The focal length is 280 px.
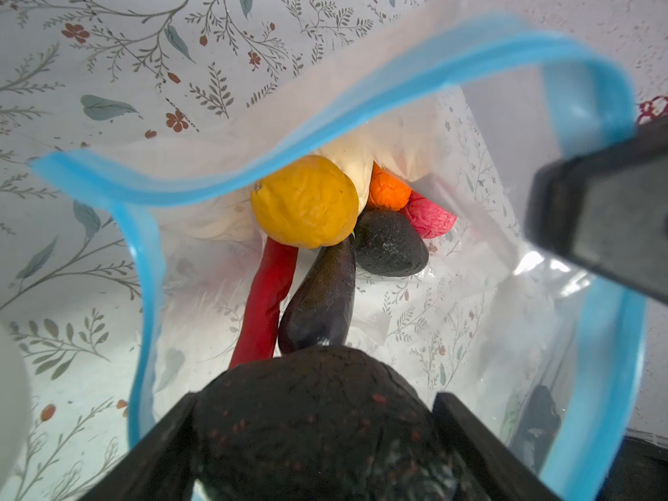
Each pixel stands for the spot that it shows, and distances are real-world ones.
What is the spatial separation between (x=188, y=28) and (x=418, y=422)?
318 mm

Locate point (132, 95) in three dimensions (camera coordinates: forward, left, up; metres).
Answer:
(0.204, 0.154, 0.110)

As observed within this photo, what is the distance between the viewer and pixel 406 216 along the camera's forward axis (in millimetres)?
285

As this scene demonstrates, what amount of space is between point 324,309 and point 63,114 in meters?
0.213

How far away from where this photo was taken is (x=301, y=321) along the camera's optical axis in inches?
6.34

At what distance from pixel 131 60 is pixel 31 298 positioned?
0.573ft

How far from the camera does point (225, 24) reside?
0.859ft

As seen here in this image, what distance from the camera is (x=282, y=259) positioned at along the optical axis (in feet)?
0.640

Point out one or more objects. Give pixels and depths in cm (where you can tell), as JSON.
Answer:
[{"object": "blue zipper", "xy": [332, 125]}, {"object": "potato", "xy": [304, 201], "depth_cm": 18.1}]

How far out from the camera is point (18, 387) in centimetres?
7.9

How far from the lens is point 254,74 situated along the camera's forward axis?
0.886ft

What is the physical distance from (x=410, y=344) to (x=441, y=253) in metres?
0.130

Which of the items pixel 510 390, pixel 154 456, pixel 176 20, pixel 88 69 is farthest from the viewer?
pixel 510 390

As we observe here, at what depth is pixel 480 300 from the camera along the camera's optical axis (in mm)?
415

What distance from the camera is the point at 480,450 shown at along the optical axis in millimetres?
70

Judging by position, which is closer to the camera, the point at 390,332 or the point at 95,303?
the point at 95,303

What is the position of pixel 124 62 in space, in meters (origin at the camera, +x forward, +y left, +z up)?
(0.205, 0.161, 0.135)

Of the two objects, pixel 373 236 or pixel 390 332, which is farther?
pixel 390 332
